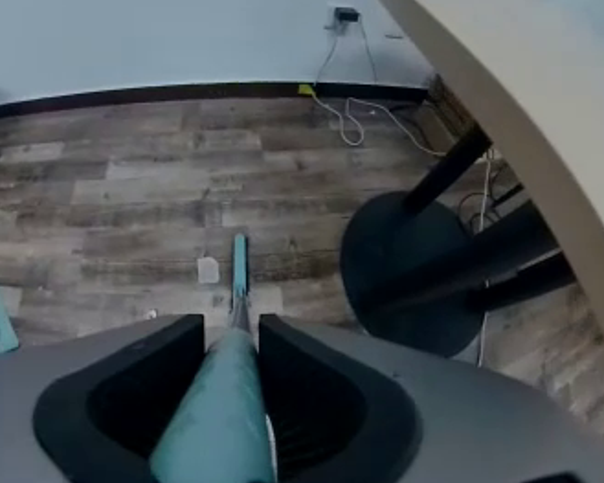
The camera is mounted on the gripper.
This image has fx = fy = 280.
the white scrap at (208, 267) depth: 78.3 centimeters
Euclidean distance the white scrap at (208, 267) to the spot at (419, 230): 71.8 centimeters
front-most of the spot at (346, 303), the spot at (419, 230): the spot at (346, 303)
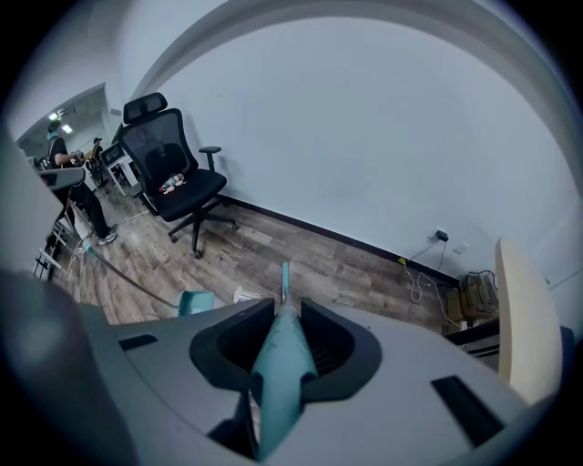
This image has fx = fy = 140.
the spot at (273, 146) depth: 75.3 centimeters
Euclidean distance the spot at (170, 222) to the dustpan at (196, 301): 100.8 centimeters
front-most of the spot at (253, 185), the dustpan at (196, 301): the dustpan at (196, 301)
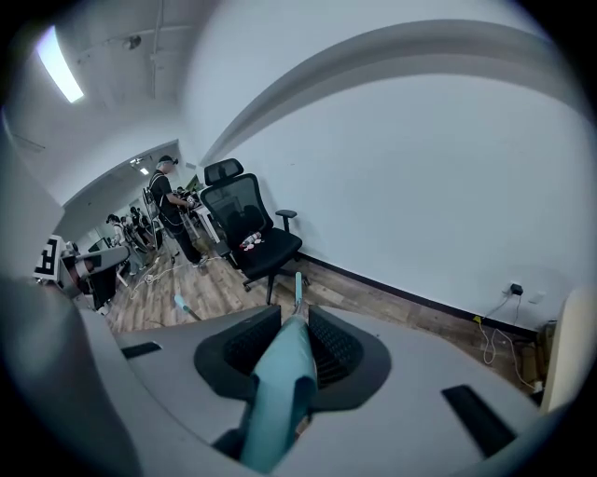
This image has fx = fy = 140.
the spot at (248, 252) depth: 111.1 centimeters
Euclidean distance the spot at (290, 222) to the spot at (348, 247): 62.1 centimeters
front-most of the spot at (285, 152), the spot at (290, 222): the spot at (285, 152)
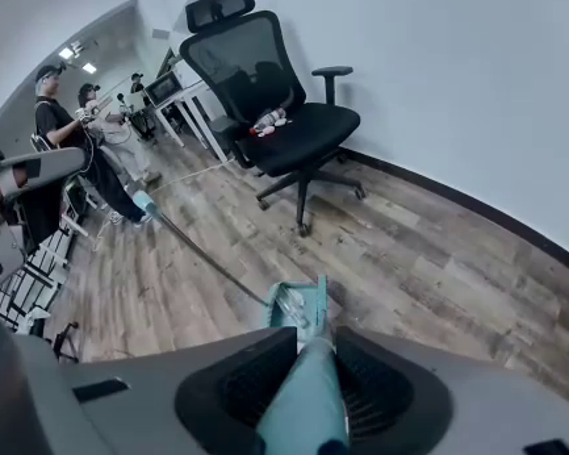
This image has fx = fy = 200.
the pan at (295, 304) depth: 82.1 centimeters
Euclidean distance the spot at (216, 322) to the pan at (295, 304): 42.9 centimeters
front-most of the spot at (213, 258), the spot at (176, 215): the spot at (213, 258)
